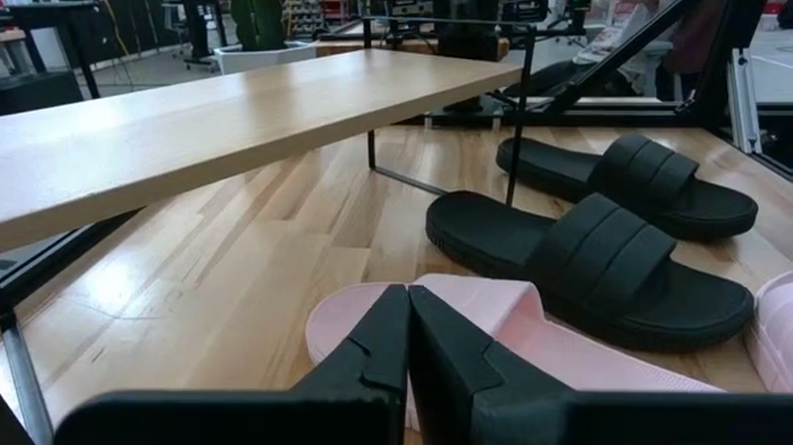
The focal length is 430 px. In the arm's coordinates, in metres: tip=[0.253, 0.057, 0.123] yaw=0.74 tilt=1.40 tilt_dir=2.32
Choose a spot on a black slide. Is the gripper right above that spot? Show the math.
Black slide: at (654, 306)
Spot straight below the gripper: below the picture
Error right in the picture ≈ 0.167 m
Error up in the picture ≈ 0.134 m
Picture right, in the arm's axes = (cos(yaw), sin(yaw)) = (cos(0.74), sin(0.74)) = (0.738, 0.674)
Picture up, in the arm's axes = (-sin(yaw), cos(yaw)) = (-0.674, 0.738)
Move = error right * picture right + error up * picture up = 0.167 * (0.738, 0.674) + 0.134 * (-0.674, 0.738) = (0.033, 0.211) m
Target = tip + move = (0.253, 0.057) + (0.033, 0.211) = (0.286, 0.268) m
Distance to move = sqrt(0.033^2 + 0.211^2) = 0.214 m
Lined up (within 0.02 m)? 0.214 >= 0.02, so no
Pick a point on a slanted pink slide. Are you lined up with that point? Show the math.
Slanted pink slide: at (498, 303)
Spot straight below the gripper: below the picture
Error right in the picture ≈ 0.057 m
Error up in the picture ≈ 0.109 m
Picture right, in the arm's axes = (cos(yaw), sin(yaw)) = (cos(0.74), sin(0.74)) = (0.738, 0.674)
Picture up, in the arm's axes = (-sin(yaw), cos(yaw)) = (-0.674, 0.738)
Move = error right * picture right + error up * picture up = 0.057 * (0.738, 0.674) + 0.109 * (-0.674, 0.738) = (-0.031, 0.119) m
Target = tip + move = (0.253, 0.057) + (-0.031, 0.119) = (0.222, 0.176) m
Distance to move = sqrt((-0.031)^2 + 0.119^2) = 0.123 m
Lined up (within 0.02 m)? 0.123 >= 0.02, so no
